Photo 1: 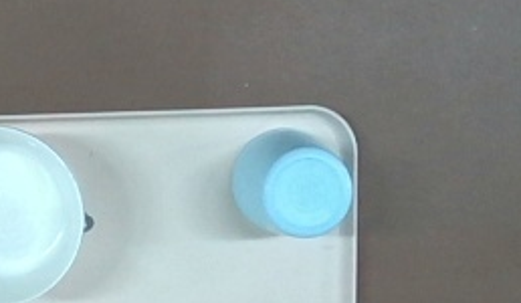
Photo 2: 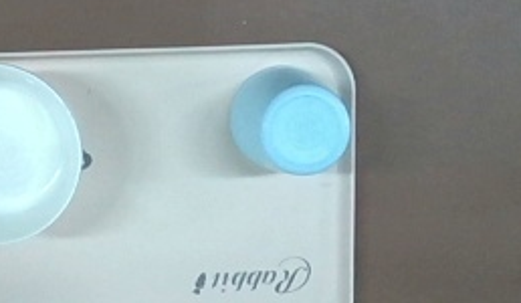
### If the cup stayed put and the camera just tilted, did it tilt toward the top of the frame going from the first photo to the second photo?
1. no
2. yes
1. no

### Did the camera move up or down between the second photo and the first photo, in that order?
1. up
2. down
1. up

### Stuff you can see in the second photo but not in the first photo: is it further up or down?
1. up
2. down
2. down

